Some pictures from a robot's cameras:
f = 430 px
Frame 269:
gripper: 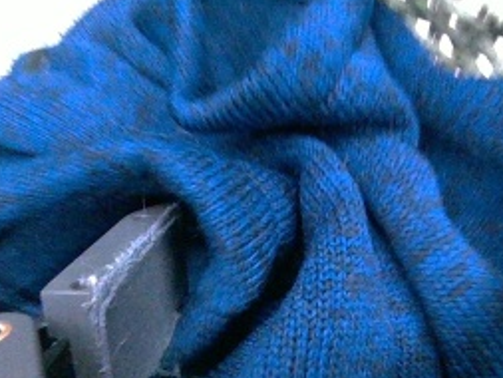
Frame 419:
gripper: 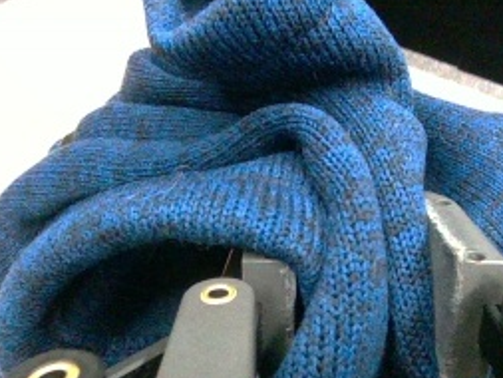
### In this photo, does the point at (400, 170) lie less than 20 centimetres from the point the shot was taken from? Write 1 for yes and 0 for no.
1

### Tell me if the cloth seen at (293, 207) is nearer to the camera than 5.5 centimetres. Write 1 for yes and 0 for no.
0

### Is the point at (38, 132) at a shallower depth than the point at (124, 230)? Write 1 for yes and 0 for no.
0

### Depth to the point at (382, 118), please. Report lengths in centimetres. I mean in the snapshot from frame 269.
The range from the camera to the point at (382, 118) is 9.4 centimetres.

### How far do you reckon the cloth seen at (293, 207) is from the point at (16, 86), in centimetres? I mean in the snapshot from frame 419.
The segment joining the cloth seen at (293, 207) and the point at (16, 86) has a length of 33.9 centimetres.

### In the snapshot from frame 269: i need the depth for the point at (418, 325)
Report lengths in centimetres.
Seen from the camera, the point at (418, 325) lies at a depth of 7.7 centimetres.

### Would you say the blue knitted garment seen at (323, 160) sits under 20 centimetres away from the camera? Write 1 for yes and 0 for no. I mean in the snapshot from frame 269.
1

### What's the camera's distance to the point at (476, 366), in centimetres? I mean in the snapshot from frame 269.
The point at (476, 366) appears at a camera distance of 7.2 centimetres.

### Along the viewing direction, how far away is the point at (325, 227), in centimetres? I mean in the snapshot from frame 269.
Measured from the camera, the point at (325, 227) is 8.4 centimetres away.

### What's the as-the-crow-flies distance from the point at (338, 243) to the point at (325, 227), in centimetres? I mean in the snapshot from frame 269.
The point at (338, 243) and the point at (325, 227) sit about 0.4 centimetres from each other.

